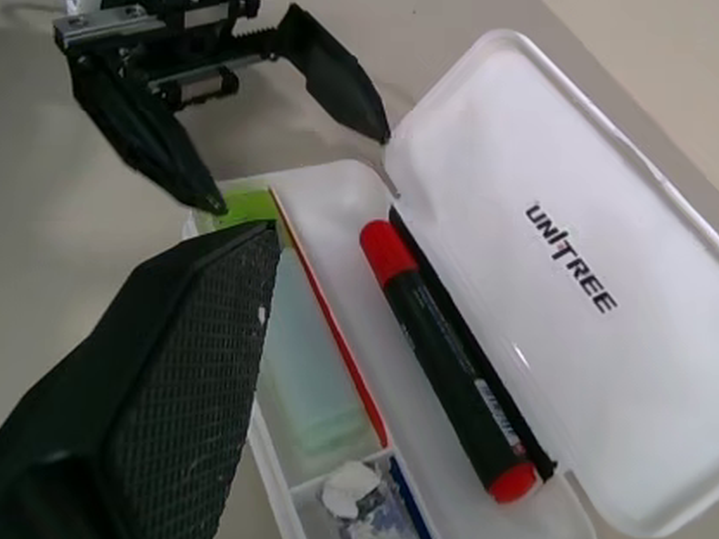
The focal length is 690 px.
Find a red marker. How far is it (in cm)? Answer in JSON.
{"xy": [493, 448], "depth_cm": 22.7}
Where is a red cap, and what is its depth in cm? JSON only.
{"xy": [389, 258], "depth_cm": 27.7}
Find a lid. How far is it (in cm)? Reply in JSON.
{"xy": [612, 310], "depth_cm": 24.4}
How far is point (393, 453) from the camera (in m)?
0.224
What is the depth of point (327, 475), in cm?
21.8
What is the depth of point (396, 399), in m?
0.246
